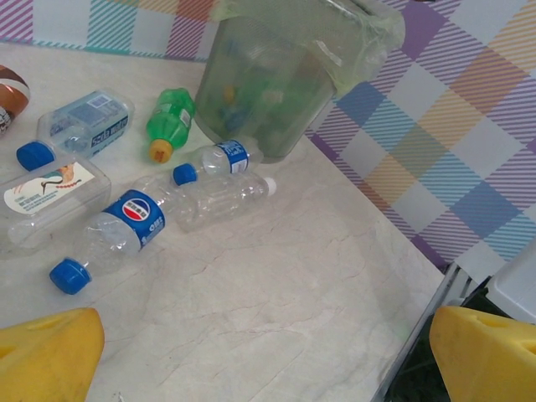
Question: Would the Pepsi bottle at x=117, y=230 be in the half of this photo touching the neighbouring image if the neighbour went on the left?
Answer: Yes.

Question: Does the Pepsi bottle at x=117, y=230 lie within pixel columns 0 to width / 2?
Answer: Yes.

